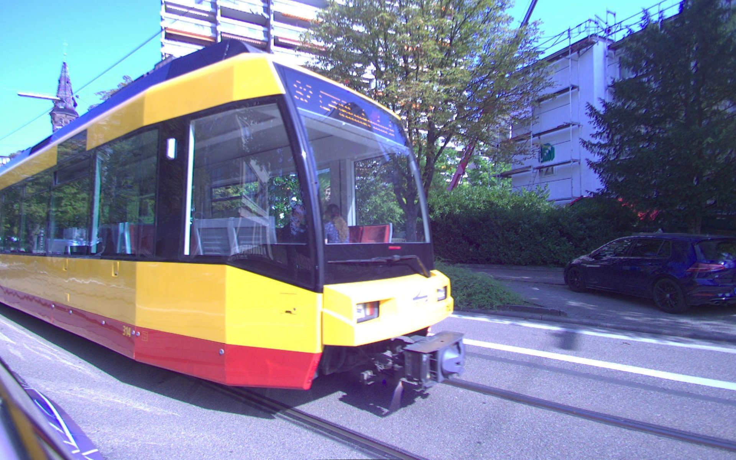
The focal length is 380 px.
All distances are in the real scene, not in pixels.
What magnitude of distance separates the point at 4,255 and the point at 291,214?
7.85 m

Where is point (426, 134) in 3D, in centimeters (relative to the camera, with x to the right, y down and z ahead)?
(73, -105, 438)

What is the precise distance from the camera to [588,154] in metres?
13.3

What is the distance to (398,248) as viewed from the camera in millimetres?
2272

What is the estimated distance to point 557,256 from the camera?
44.3 ft

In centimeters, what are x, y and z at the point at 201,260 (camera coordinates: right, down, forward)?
(-149, 28, 353)

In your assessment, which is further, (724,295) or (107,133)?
(724,295)

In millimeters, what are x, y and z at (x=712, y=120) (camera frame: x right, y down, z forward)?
(9751, -2933, 10651)

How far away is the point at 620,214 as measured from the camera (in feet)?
39.9

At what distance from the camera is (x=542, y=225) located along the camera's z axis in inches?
541

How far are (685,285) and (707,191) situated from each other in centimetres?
549

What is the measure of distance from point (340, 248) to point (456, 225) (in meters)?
1.83

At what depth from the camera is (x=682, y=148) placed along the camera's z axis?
428 inches

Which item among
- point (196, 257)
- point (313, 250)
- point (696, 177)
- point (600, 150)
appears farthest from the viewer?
point (600, 150)

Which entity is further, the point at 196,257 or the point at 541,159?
the point at 541,159

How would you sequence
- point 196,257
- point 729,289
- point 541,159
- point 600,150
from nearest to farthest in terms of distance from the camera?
point 196,257 → point 729,289 → point 600,150 → point 541,159

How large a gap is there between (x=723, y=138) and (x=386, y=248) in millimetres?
11402

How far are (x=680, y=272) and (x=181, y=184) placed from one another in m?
9.63

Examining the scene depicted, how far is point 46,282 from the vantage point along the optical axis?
219 inches

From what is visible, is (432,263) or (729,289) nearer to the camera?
(432,263)

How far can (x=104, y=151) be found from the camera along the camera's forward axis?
4656mm

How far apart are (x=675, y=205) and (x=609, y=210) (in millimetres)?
2111

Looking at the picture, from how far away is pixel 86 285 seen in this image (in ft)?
14.7
